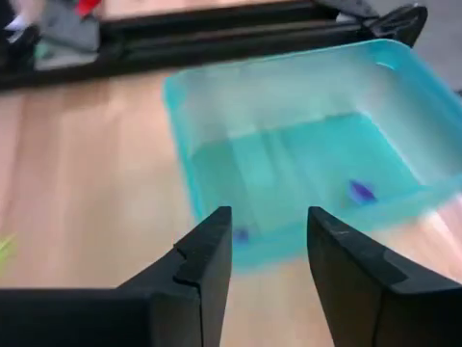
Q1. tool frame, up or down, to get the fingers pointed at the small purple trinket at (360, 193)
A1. down

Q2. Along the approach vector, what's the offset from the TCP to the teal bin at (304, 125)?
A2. about 175 millimetres

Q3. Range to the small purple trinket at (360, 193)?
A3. about 236 millimetres

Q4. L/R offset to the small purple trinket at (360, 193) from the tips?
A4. 76 millimetres right

